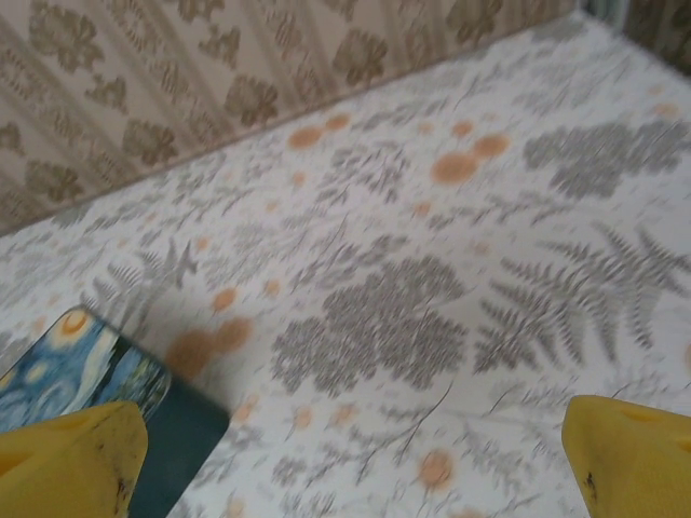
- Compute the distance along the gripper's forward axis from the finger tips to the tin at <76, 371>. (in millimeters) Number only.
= 144
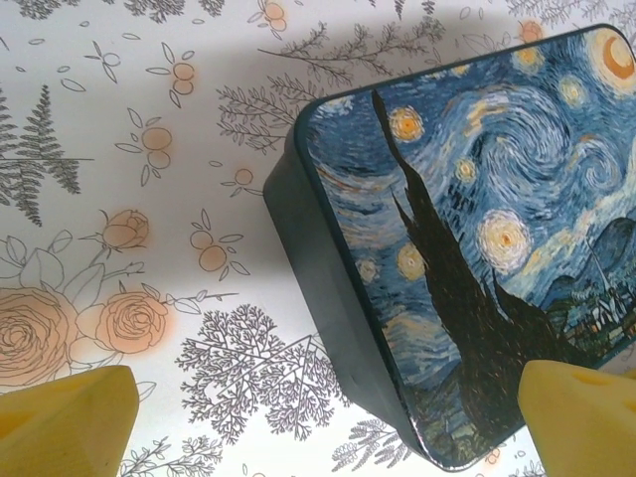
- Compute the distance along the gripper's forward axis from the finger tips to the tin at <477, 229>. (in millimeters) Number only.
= 55
